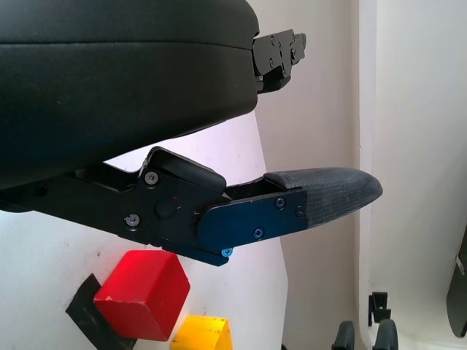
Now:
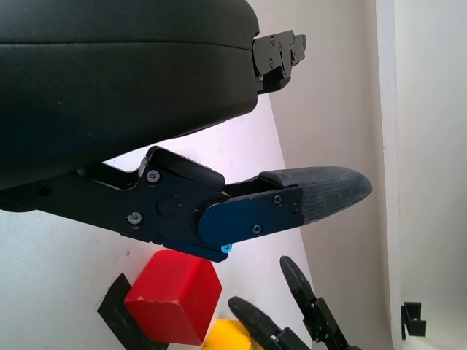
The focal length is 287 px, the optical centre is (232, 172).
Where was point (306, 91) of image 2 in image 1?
[287, 88]
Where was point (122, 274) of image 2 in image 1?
[92, 274]
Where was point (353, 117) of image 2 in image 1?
[332, 116]
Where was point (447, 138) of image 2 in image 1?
[420, 140]
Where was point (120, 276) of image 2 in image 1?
[89, 277]
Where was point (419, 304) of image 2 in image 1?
[385, 294]
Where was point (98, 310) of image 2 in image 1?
[66, 310]
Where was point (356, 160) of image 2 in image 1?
[333, 157]
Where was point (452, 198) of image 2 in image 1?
[421, 197]
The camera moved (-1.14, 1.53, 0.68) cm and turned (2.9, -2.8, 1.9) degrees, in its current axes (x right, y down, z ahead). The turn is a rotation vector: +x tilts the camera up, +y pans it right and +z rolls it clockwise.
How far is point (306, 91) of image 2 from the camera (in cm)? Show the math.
Match in image 1: (287, 88)
Lens distortion: small
With the camera's turn undone = (287, 88) rotated by (-2.9, 2.8, -1.9) degrees = (298, 101)
Shift in y = 101 - 91 = 10 px
Pixels from centre = 101 - 172 = -71 px
Depth = (focal length · move down - pixels from centre · move ahead) / shift = (287 · 1.53 - (-71) · 0.68) / 10 = (439.11 - (-48.28)) / 10 = 487.39 / 10 = 48.7 cm
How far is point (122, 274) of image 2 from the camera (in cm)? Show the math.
Match in image 1: (92, 274)
Lens distortion: small
With the camera's turn undone = (92, 274) rotated by (-2.9, 2.8, -1.9) degrees = (110, 293)
Shift in y = 293 - 274 = 19 px
Pixels from centre = 293 - 172 = 121 px
Depth = (focal length · move down - pixels from centre · move ahead) / shift = (287 · 1.53 - 121 · 0.68) / 19 = (439.11 - 82.28) / 19 = 356.83 / 19 = 18.8 cm
